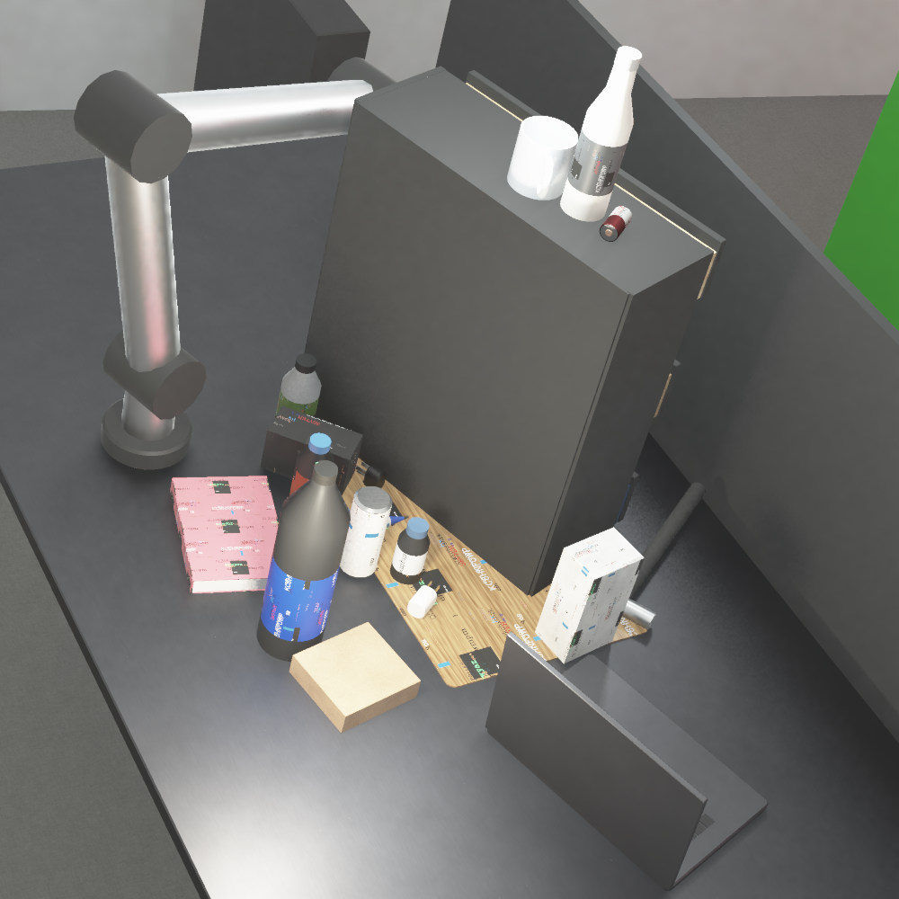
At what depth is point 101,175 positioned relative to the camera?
3235mm

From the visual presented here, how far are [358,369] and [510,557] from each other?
35.2 cm

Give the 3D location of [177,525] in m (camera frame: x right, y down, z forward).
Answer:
(-0.379, 0.106, 2.657)

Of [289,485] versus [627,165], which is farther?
[627,165]

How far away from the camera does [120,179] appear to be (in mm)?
2360

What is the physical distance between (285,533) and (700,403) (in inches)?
34.15

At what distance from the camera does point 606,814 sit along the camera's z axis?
237.8cm

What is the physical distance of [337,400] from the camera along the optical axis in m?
2.818

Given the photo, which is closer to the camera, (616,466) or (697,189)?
(616,466)

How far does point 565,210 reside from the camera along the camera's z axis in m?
2.444

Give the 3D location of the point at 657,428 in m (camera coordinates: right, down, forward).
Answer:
(0.339, -0.034, 3.102)

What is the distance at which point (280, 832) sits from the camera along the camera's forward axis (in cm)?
231.3

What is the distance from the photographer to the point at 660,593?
275.7cm

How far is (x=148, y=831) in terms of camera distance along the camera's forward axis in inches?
132.55

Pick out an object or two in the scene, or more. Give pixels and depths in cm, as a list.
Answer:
- mug [542, 157]: 241.3 cm
- box [589, 594]: 252.0 cm

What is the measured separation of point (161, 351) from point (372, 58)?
275.6 centimetres

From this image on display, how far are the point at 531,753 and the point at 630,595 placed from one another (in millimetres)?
359
